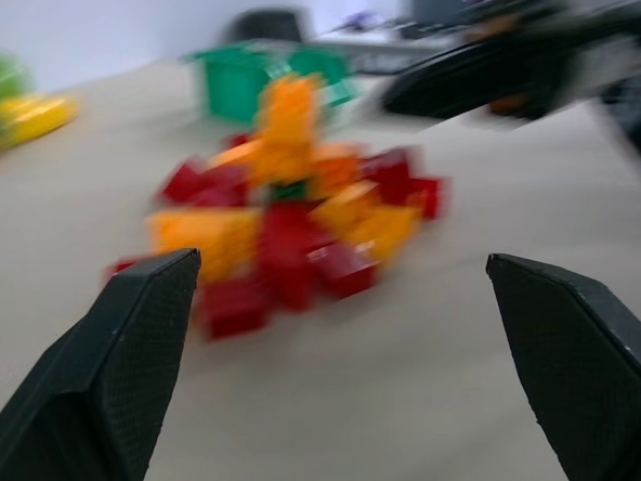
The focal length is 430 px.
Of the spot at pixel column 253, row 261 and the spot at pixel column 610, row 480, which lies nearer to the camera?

the spot at pixel column 610, row 480

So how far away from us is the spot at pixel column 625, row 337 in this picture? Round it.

6 cm

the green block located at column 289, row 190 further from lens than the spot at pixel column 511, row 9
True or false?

true

